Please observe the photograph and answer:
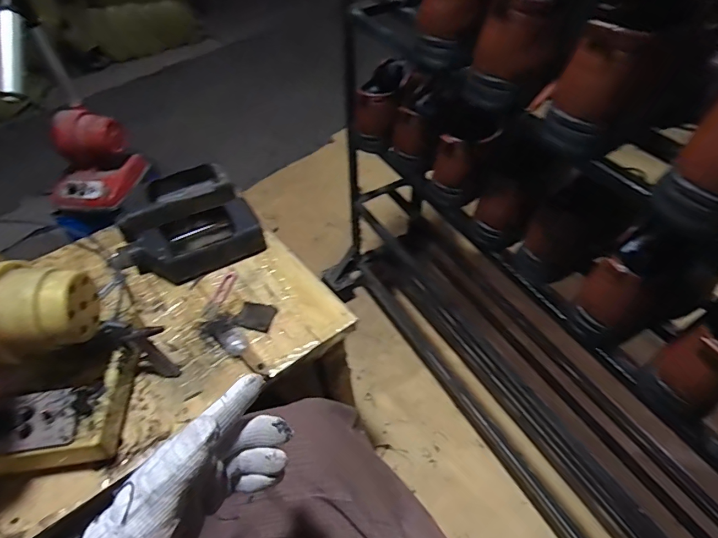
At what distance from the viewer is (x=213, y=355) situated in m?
0.667

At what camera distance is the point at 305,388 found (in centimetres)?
76.1

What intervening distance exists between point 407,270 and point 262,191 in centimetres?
69.1

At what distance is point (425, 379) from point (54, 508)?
0.845 metres

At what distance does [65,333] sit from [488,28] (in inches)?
24.37

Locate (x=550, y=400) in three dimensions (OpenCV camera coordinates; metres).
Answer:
(0.484, 0.333, 1.098)

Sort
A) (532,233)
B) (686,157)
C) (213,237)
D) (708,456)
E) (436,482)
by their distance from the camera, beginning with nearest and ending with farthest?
(686,157) → (708,456) → (532,233) → (213,237) → (436,482)

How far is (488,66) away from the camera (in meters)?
0.537

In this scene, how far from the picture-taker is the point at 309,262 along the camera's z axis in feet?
4.893

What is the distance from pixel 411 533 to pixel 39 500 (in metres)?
0.480

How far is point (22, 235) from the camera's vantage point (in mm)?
1538

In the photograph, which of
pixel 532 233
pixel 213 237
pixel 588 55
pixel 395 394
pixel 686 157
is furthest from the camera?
pixel 395 394

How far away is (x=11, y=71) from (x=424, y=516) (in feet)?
3.682

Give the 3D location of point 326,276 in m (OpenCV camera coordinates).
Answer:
(-0.094, 0.022, 1.269)

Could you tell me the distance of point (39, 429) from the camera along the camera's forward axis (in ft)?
1.719

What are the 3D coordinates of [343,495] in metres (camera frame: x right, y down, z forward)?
(-0.019, 0.267, 0.512)

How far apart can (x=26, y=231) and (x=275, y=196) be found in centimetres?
87.7

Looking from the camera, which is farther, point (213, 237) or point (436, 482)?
point (436, 482)

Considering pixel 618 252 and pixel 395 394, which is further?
pixel 395 394

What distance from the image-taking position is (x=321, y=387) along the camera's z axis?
780mm

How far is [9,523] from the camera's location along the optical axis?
0.515 m

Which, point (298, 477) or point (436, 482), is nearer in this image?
point (298, 477)

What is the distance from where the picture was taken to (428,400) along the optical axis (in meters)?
1.124
